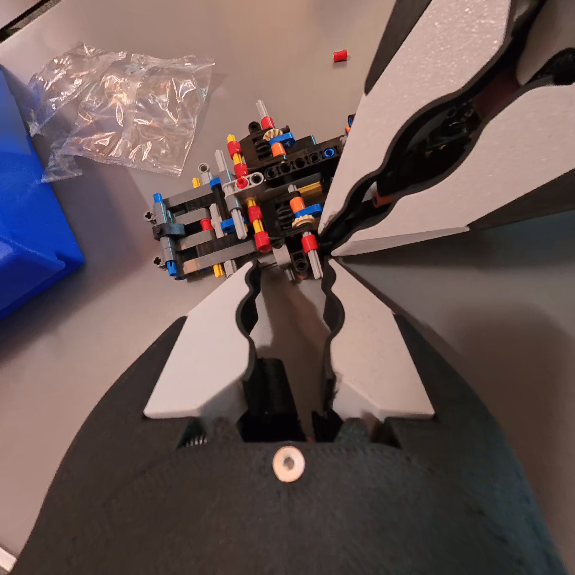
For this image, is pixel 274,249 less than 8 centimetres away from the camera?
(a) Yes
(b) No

(b) No

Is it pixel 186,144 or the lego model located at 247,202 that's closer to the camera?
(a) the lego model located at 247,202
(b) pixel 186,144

(a) the lego model located at 247,202

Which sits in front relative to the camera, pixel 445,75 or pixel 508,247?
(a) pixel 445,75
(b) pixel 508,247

(a) pixel 445,75

